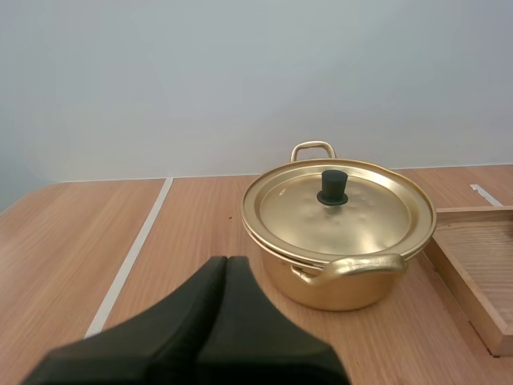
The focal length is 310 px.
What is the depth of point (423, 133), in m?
0.465
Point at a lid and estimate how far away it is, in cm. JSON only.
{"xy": [319, 212], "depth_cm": 26.8}
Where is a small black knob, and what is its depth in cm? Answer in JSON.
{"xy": [332, 196], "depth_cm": 27.6}
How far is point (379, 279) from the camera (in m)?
0.229
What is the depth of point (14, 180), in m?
0.503
